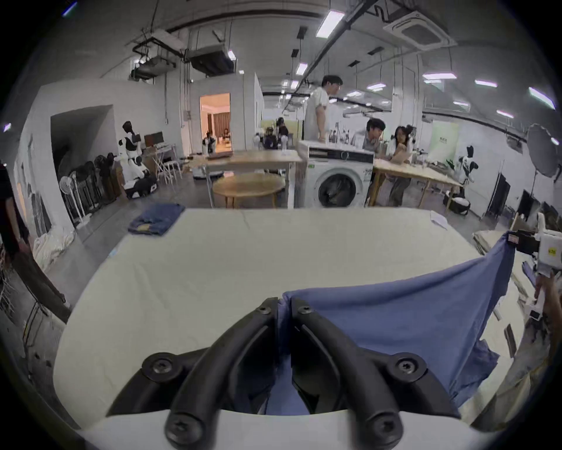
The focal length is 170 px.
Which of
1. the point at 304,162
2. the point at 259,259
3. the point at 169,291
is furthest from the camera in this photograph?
the point at 304,162

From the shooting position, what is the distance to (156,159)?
3154mm

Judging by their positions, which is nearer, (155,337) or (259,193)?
(155,337)

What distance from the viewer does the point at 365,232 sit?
681 mm

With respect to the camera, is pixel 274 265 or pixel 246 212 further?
pixel 246 212

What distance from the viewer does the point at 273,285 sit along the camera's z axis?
450 mm

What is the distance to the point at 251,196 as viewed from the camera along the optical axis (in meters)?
1.369

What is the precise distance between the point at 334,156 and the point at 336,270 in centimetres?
96.6

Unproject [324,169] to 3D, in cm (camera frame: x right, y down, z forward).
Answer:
(33.4, -43.3, 121.4)

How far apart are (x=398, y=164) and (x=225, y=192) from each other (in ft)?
6.197

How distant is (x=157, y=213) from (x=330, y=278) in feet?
2.777

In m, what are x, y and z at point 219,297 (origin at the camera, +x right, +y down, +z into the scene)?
(-0.166, 0.194, 0.402)

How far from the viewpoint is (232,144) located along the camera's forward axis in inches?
208.69

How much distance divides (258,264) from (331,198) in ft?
3.502

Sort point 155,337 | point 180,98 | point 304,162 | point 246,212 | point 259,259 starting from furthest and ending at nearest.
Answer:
1. point 180,98
2. point 304,162
3. point 246,212
4. point 259,259
5. point 155,337

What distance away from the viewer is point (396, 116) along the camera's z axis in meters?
4.375

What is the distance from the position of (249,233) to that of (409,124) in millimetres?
7062

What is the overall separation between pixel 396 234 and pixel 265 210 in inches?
26.10

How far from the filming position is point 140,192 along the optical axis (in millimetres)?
2397

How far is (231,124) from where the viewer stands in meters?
4.940

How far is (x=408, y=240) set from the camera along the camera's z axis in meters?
0.628

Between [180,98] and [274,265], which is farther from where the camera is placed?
[180,98]

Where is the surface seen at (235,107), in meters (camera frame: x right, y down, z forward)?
(-1.545, -3.999, 4.629)
